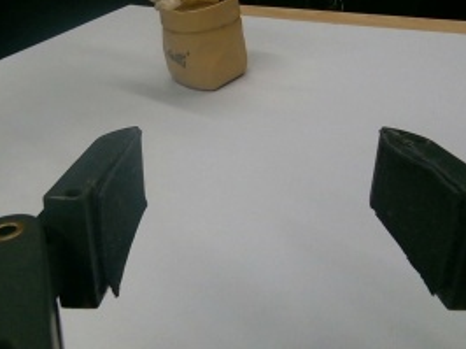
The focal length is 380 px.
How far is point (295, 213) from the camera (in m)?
0.217
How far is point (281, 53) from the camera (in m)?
0.404
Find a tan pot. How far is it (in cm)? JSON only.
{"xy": [202, 27], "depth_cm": 32.3}
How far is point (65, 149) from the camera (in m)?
0.314
